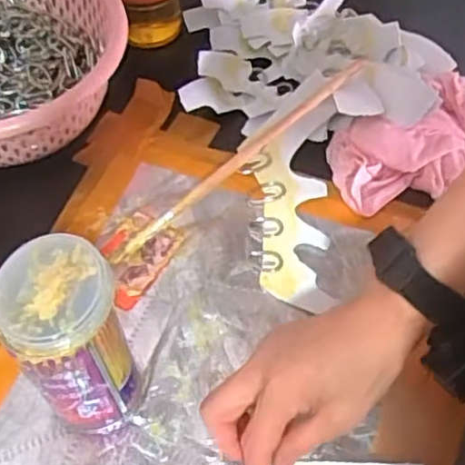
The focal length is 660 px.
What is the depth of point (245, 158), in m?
0.541
